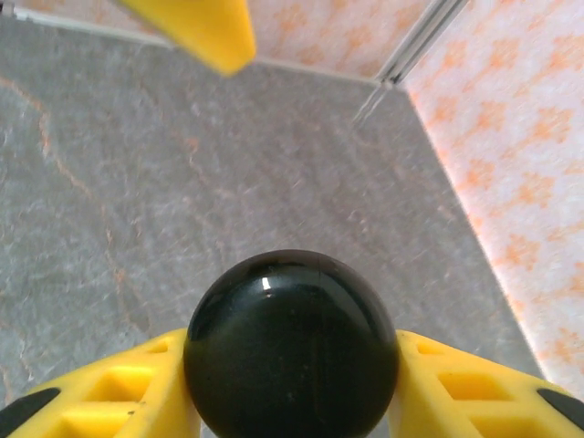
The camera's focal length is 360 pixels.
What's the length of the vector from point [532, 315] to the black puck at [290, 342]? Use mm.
About 580 millimeters apart.

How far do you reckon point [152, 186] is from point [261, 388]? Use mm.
Roughly 351 millimeters.

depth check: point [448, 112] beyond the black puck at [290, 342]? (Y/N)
Y

